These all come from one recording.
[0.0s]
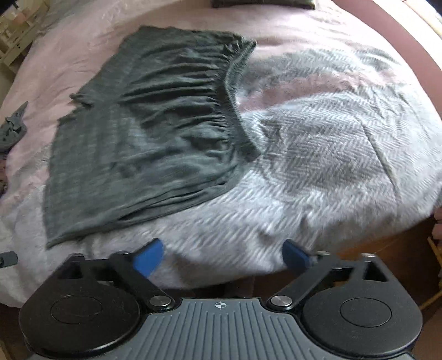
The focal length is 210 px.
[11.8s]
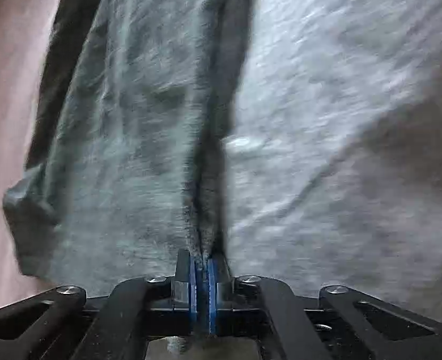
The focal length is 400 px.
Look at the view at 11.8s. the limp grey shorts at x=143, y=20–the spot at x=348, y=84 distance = 0.136 metres
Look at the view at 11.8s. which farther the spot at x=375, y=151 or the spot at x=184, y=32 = the spot at x=184, y=32
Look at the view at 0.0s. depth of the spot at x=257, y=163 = 0.270 metres
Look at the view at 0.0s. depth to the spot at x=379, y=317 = 0.041 metres
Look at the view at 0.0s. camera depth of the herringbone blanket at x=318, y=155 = 0.251 metres
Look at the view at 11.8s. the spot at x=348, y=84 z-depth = 0.124 metres
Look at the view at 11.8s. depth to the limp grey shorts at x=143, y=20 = 0.212 metres
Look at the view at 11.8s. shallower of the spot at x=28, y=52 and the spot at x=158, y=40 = the spot at x=158, y=40
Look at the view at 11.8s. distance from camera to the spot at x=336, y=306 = 0.084 metres
